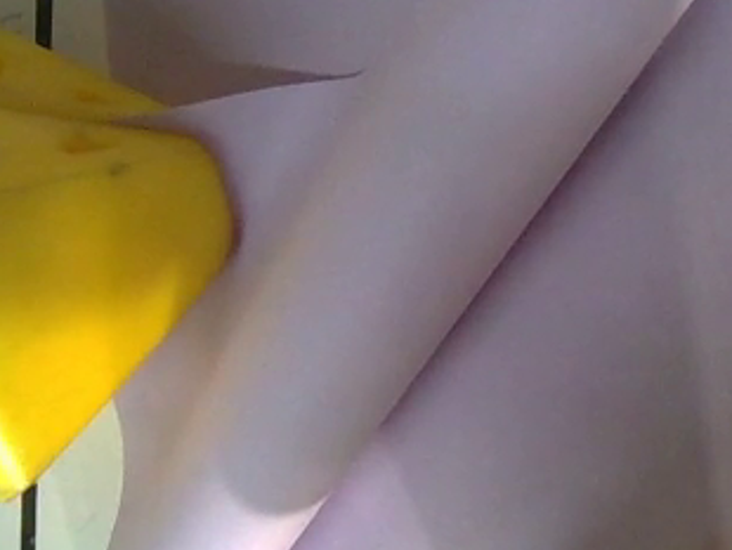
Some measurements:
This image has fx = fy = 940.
Q1. Estimate the true distance between the point at (553, 154) and the point at (362, 3). (Unit: inches)
A1. approx. 1.3 inches

Q2. depth from camera for the point at (518, 175)
(Unit: inches)
A2. approx. 3.3 inches

Q3. closer to camera: the sheet at (650, 220) or the point at (362, 3)?
A3. the sheet at (650, 220)

Q4. Is the point at (183, 381) at a shallower depth than the point at (619, 376)? (yes/no)
A4. no

Q5. What's the depth to the point at (225, 227) in inches?
A5. approx. 4.4 inches

Q6. Distance from the sheet at (650, 220) to the point at (723, 178) in inches?
A6. approx. 0.3 inches

